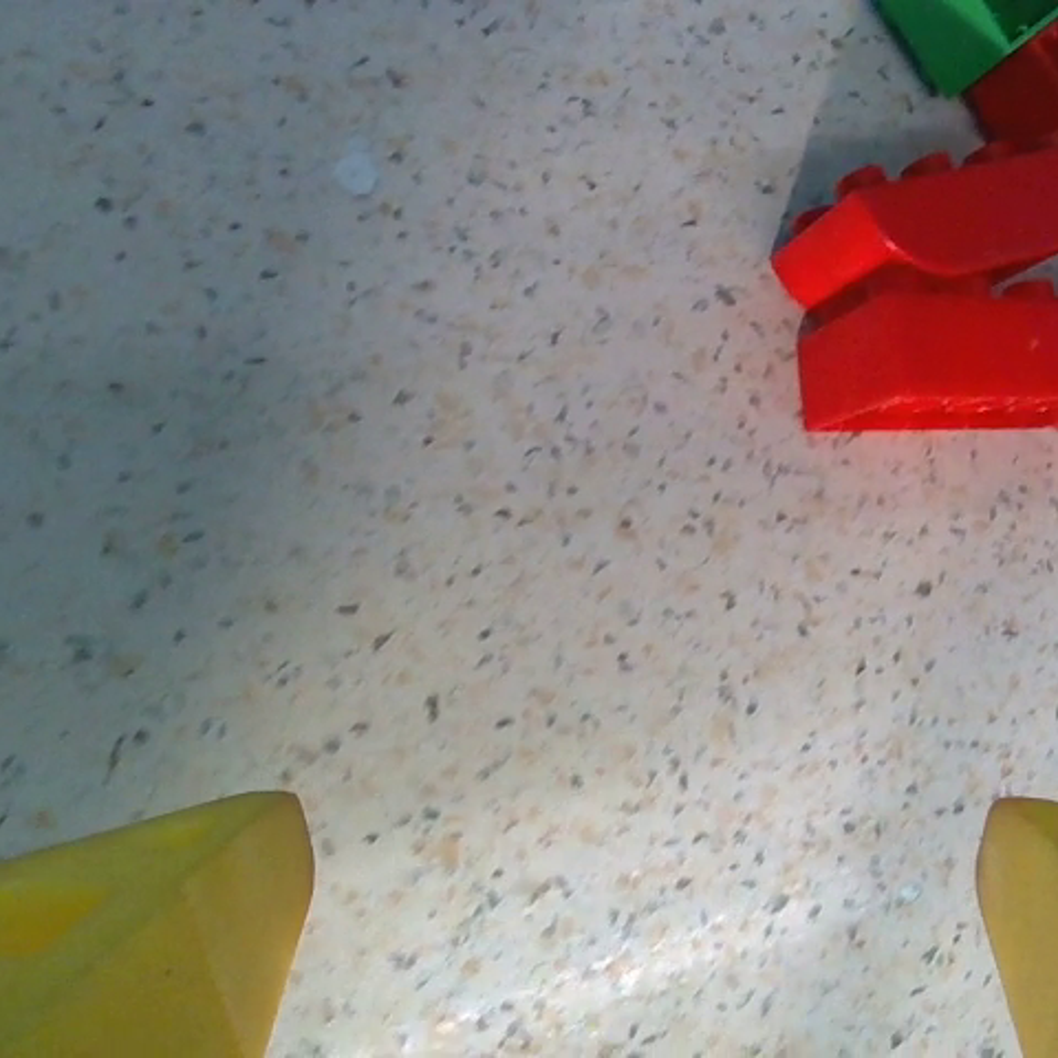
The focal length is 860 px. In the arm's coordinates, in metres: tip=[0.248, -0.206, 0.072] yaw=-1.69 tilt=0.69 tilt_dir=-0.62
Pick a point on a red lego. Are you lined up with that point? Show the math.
Red lego: at (995, 214)
Spot straight below the gripper: (514, 762)
Gap right in the image ≈ 0.080 m
Gap up in the image ≈ 0.099 m
Image right, in the arm's axes = (cos(yaw), sin(yaw)) = (cos(-1.69), sin(-1.69)) = (-0.119, -0.993)
Image up, in the arm's axes = (-sin(yaw), cos(yaw)) = (0.993, -0.119)
Move = gap right * image right + gap up * image up = 0.080 * (-0.119, -0.993) + 0.099 * (0.993, -0.119) = (0.089, -0.091) m
New position = tip + move = (0.248, -0.206) + (0.089, -0.091) = (0.337, -0.297) m
Distance to move = sqrt(0.089^2 + (-0.091)^2) = 0.127 m
Lined up (within 0.02 m)? 0.127 >= 0.02, so no
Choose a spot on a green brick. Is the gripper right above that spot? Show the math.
Green brick: at (962, 38)
Spot straight below the gripper: (514, 762)
Gap right in the image ≈ 0.088 m
Gap up in the image ≈ 0.147 m
Image right, in the arm's axes = (cos(yaw), sin(yaw)) = (cos(-1.69), sin(-1.69)) = (-0.119, -0.993)
Image up, in the arm's axes = (-sin(yaw), cos(yaw)) = (0.993, -0.119)
Move = gap right * image right + gap up * image up = 0.088 * (-0.119, -0.993) + 0.147 * (0.993, -0.119) = (0.135, -0.105) m
New position = tip + move = (0.248, -0.206) + (0.135, -0.105) = (0.383, -0.311) m
Distance to move = sqrt(0.135^2 + (-0.105)^2) = 0.171 m
Lined up (within 0.02 m)? 0.171 >= 0.02, so no
